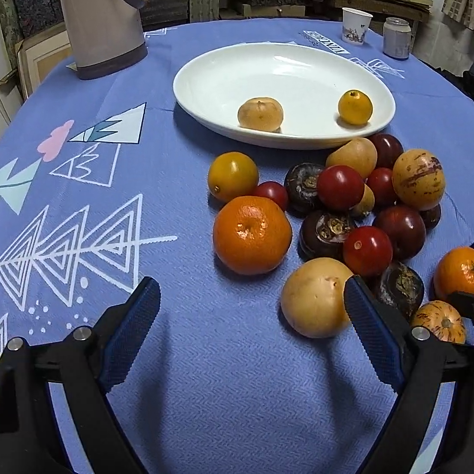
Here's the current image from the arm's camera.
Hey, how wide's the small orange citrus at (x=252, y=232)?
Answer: 4.6 centimetres
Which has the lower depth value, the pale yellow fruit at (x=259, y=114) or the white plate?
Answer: the pale yellow fruit
